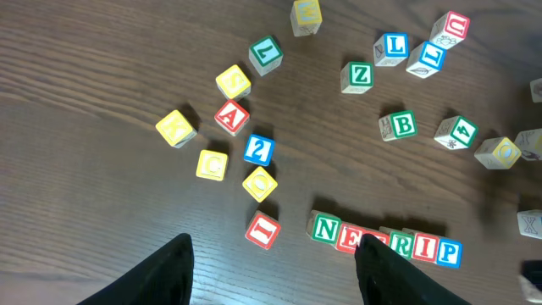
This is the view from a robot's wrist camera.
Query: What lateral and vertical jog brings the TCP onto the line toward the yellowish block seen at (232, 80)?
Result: 1.8 inches left / 0.3 inches up.
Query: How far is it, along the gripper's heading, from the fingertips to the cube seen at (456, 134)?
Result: 9.4 inches.
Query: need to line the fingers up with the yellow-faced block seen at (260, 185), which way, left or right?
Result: Left.
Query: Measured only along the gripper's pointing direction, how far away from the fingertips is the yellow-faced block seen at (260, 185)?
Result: 7.4 inches.
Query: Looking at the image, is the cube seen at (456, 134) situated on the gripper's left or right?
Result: Right.
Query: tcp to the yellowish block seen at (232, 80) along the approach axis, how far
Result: 9.7 inches.
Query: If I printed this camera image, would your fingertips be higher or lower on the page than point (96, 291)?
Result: Higher.
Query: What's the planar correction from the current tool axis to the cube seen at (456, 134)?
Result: 8.8 inches right / 2.1 inches down.
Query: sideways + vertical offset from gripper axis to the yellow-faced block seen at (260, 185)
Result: 0.5 inches left / 3.7 inches down.
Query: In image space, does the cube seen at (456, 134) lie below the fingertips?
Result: No.
